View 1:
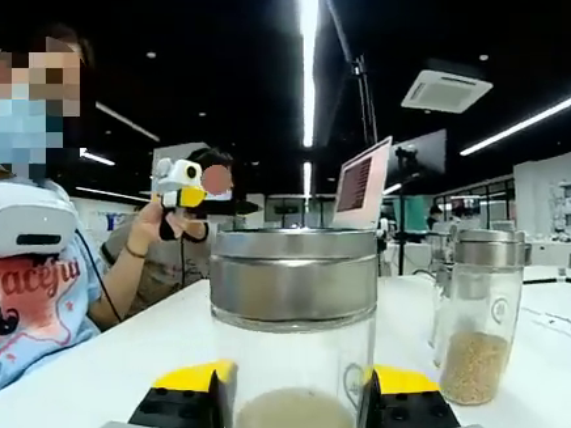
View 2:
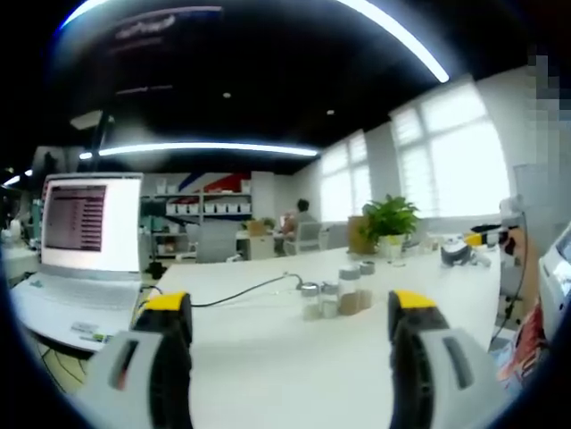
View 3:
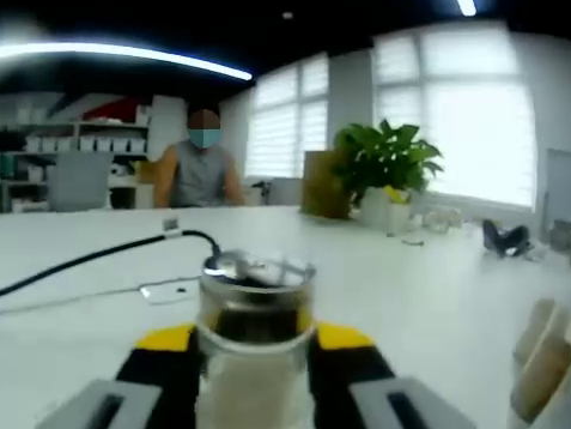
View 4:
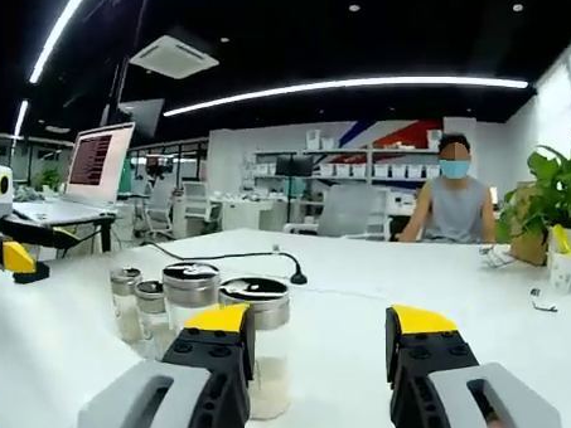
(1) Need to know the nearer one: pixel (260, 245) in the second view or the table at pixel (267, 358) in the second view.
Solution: The table at pixel (267, 358) in the second view is nearer.
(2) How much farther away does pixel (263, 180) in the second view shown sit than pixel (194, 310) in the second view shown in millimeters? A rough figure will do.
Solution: I'd say 5175 millimeters.
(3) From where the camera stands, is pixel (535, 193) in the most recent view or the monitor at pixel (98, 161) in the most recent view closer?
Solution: Pixel (535, 193) in the most recent view is closer.
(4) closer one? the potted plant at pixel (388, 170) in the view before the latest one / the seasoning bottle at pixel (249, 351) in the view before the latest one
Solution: That's the seasoning bottle.
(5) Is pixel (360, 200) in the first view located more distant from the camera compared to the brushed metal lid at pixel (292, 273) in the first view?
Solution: Yes
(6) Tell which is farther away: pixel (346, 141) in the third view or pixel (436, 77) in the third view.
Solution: Pixel (436, 77) in the third view is more distant.
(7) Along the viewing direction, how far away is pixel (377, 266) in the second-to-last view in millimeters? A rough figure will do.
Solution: 383 millimeters, roughly.
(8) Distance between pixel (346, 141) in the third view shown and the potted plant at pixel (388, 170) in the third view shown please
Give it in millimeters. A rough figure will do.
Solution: It comes to 176 millimeters.
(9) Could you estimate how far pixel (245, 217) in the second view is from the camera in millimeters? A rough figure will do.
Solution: Roughly 5199 millimeters.
